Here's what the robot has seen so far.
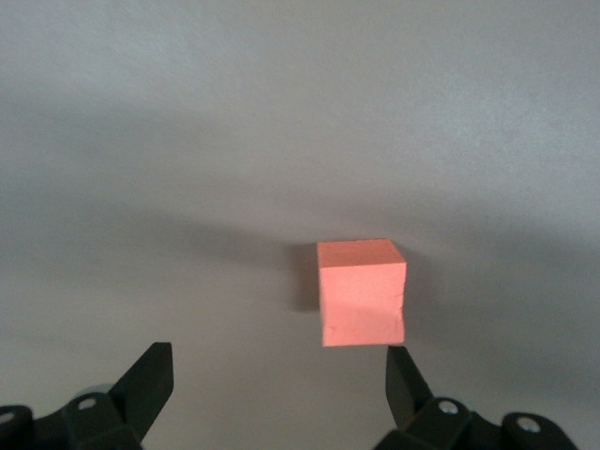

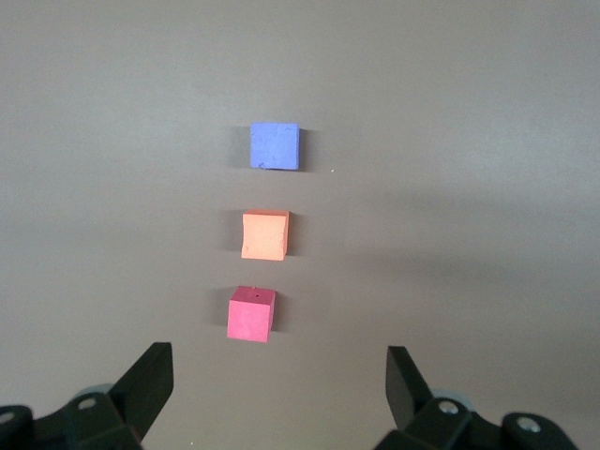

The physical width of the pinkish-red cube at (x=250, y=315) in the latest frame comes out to 7 cm.
